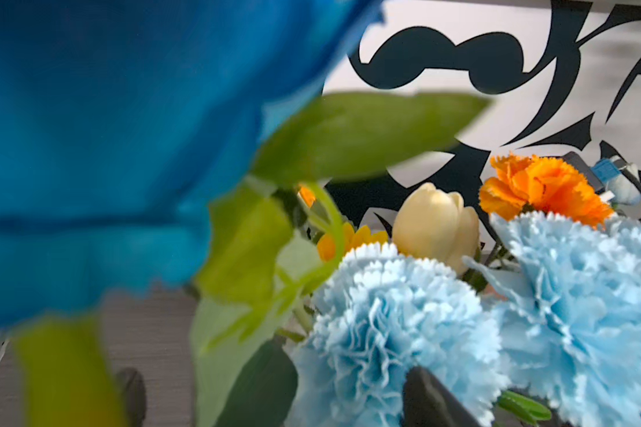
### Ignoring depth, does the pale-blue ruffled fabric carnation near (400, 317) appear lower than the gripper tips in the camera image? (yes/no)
No.

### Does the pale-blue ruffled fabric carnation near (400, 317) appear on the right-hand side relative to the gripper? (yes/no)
Yes.

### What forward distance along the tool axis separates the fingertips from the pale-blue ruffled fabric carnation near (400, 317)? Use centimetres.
2.4

